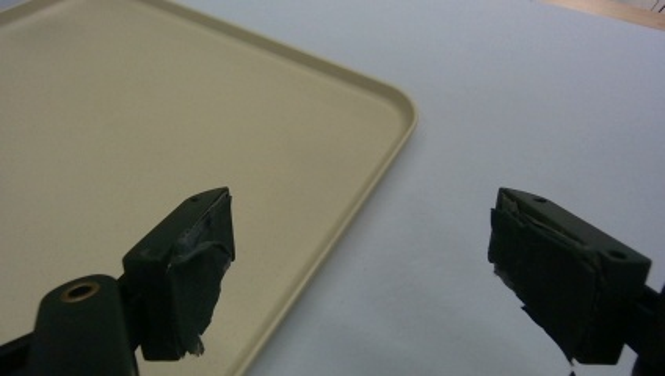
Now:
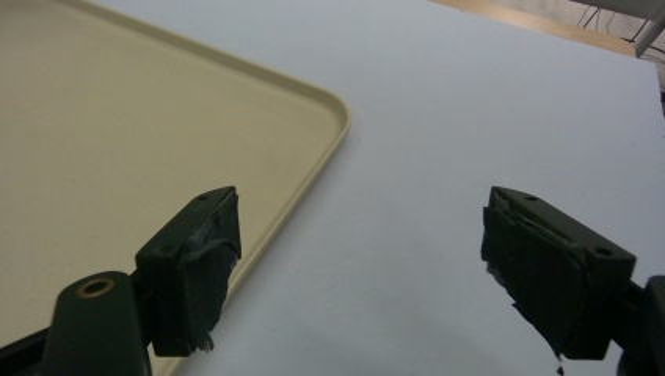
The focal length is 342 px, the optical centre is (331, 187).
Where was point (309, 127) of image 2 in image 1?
[375, 123]
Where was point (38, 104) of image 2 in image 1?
[118, 96]
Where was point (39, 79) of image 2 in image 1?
[119, 73]
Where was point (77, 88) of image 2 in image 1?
[152, 81]
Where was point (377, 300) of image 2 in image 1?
[448, 303]
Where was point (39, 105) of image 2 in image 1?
[120, 98]
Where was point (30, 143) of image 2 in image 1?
[113, 134]
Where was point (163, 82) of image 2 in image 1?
[231, 76]
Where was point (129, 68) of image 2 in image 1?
[198, 62]
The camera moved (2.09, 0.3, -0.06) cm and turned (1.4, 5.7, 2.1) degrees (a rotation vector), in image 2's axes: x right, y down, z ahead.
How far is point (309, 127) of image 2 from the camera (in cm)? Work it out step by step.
Same point in image 1: (375, 123)
Lens distortion: small
Corrected for the turn = (375, 123) rotated by (-1.4, -5.7, -2.1) degrees = (338, 131)
Shift in x = 338 − 309 = 29 px
Pixels from centre = 338 − 331 = 7 px
Depth = (focal length × move right − pixels from centre × move ahead) ÷ shift = (342 × 2.09 − 7 × (-0.06)) ÷ 29 = (714.78 − (-0.42)) ÷ 29 = 715.2 ÷ 29 = 24.7 cm
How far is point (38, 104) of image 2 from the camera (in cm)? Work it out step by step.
Same point in image 1: (118, 96)
Lens distortion: small
Corrected for the turn = (118, 96) rotated by (-1.4, -5.7, -2.1) degrees = (66, 108)
Shift in x = 66 − 38 = 28 px
Pixels from centre = 66 − 331 = -265 px
Depth = (focal length × move right − pixels from centre × move ahead) ÷ shift = (342 × 2.09 − (-265) × (-0.06)) ÷ 28 = (714.78 − 15.9) ÷ 28 = 698.88 ÷ 28 = 25.0 cm
